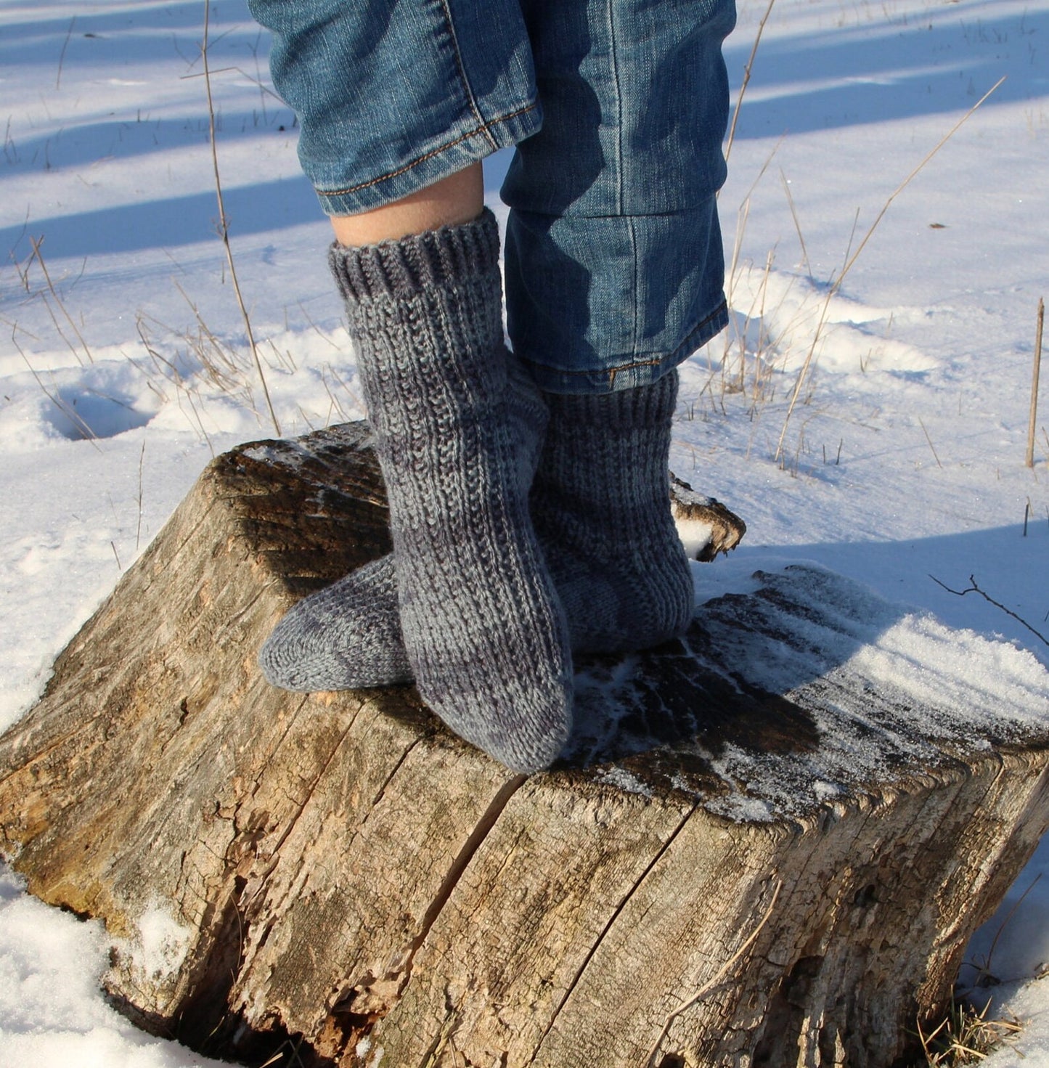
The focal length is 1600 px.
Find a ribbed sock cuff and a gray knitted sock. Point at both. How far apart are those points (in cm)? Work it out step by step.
Ribbed sock cuff: pixel (416, 262), depth ≈ 89.8 cm
Gray knitted sock: pixel (459, 492), depth ≈ 95.5 cm
Difference across the image ≈ 12.9 cm
Depth difference = 95.5 − 89.8 = 5.7 cm
Distance = √(difference across the image² + depth difference²) = √(12.9² + 5.7²) = 14.1 cm
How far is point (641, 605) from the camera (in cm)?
107.5
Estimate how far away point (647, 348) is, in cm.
99.5
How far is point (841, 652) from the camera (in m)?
1.09
